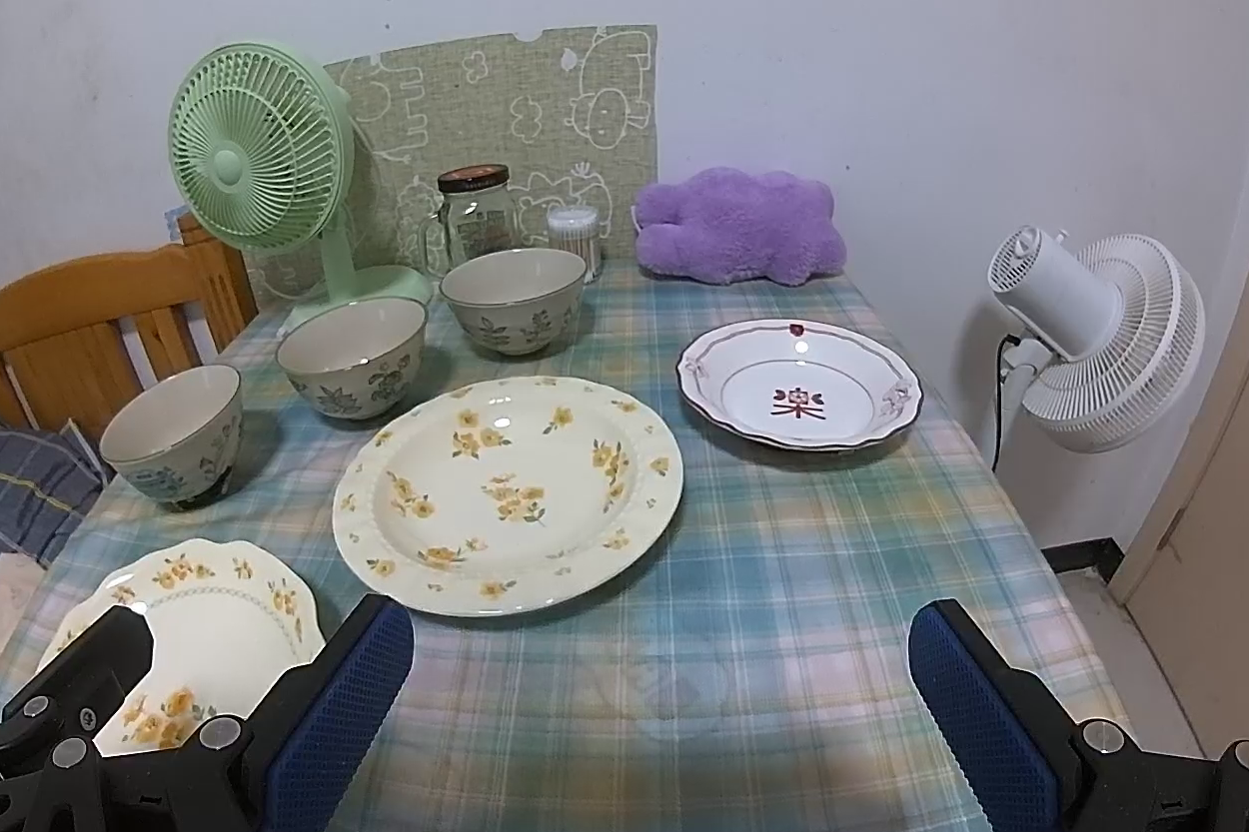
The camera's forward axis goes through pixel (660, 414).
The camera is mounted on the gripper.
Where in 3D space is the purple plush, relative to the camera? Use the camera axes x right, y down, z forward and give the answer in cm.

[7.0, -21.1, 60.8]

